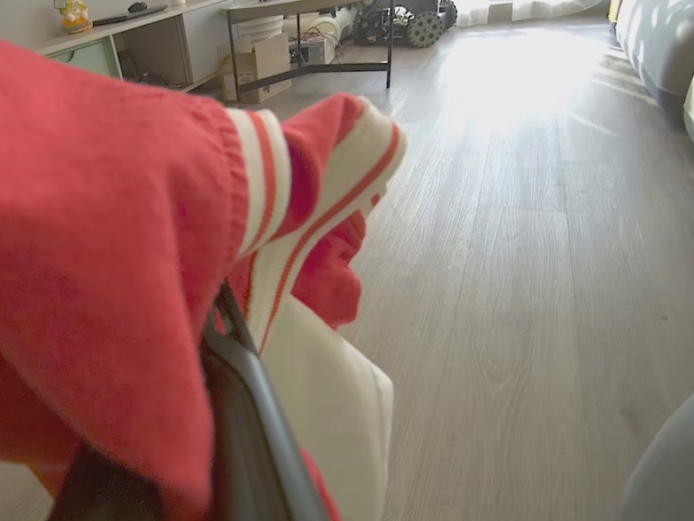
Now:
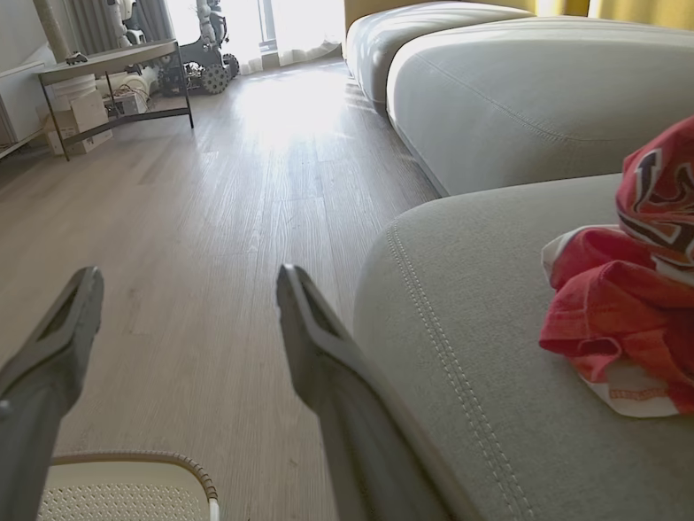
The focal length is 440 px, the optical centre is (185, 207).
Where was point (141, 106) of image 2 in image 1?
[328, 55]
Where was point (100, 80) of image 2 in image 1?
[288, 20]
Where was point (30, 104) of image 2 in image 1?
[212, 43]
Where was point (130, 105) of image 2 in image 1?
[317, 53]
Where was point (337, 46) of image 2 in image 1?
[599, 3]
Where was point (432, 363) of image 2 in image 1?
out of view
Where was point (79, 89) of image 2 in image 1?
[264, 28]
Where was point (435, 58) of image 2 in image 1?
out of view
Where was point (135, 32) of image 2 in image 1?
out of view
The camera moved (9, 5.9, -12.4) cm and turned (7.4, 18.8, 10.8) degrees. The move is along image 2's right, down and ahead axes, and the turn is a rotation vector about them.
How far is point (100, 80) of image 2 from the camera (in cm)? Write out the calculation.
In image 1: (288, 20)
Lens distortion: small
Corrected for the turn = (288, 20) rotated by (-7.4, -18.8, -10.8) degrees = (111, 84)
Parallax in x = 111 - 100 = 11 px
Pixels from centre = 111 - 185 = -74 px
Depth = (focal length × move right - pixels from centre × move ahead) / parallax = (440 × 9 - (-74) × (-12.4)) / 11 = (3960 - 917.6) / 11 = 3042.4 / 11 = 276.6 cm
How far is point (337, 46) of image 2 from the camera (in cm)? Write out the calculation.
In image 1: (599, 3)
Lens distortion: too large to triangulate
Depth by eye ≈ 348.9 cm
